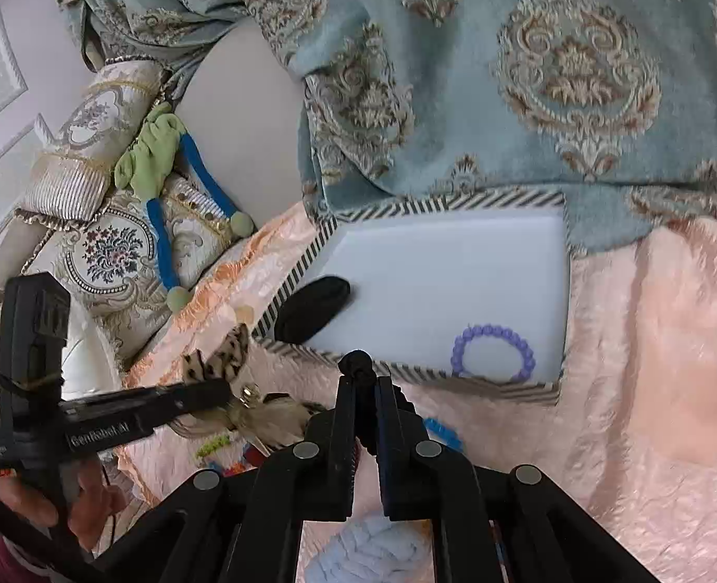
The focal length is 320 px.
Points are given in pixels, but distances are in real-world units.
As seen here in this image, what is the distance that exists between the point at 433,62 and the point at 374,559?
494 millimetres

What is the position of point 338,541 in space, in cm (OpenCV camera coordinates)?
(-1.3, 15.3, 15.4)

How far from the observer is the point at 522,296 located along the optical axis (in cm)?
26.5

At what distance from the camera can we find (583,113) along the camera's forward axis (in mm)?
255

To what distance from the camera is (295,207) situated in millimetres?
699

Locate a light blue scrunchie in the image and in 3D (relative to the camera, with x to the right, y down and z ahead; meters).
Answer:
(370, 561), at (0.007, 0.151, 0.133)

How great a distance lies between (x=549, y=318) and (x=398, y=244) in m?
0.223

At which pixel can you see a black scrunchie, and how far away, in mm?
(356,363), 127 mm

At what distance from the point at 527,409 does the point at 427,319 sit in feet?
0.436

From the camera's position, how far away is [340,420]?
9.1cm

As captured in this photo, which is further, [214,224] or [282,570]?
[214,224]

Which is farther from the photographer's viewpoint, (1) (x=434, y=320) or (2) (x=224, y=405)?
(1) (x=434, y=320)

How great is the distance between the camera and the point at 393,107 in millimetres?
415

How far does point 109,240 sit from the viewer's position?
657mm

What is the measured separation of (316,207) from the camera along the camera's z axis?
54.3 cm

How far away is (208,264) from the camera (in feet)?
2.575

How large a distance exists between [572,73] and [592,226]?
7.13 inches

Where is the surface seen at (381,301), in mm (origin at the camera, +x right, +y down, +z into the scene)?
(26, 11, 350)

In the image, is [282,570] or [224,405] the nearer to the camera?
[282,570]

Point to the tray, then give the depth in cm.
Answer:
(553, 394), 17.6 cm
